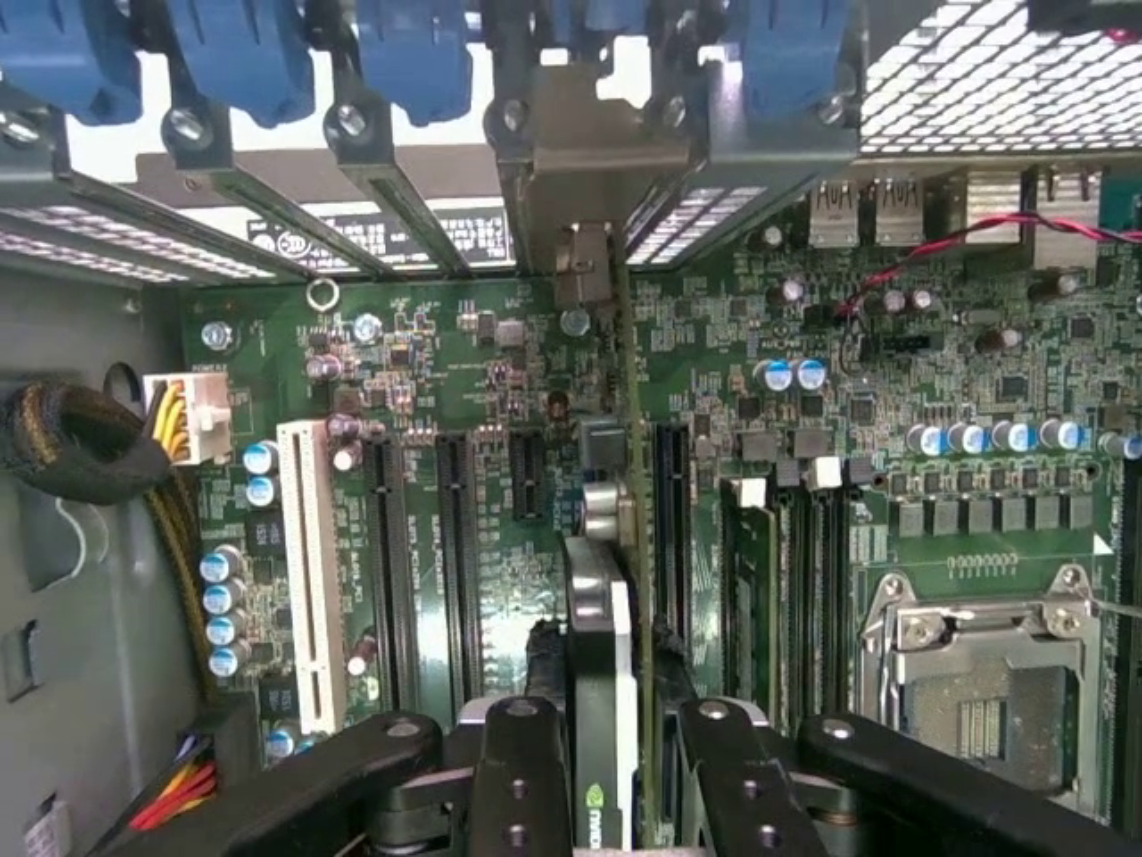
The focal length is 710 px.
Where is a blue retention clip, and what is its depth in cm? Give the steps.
Pixel: (411, 54)
Edges: (361, 63), (471, 63)
Apparent span = 471 - 361 = 110 px
True span ≈ 1.2 cm
Depth = focal length × true span / apparent span = 710 × 1.2 / 110 = 7.7 cm
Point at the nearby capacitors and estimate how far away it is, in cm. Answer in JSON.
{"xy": [218, 607], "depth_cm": 19.5}
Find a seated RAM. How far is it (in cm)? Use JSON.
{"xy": [761, 590], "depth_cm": 18.2}
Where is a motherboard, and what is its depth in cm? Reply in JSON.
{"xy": [926, 357], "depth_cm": 20.4}
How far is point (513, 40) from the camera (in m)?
0.086
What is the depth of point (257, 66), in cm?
7.5
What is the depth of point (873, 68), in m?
0.113
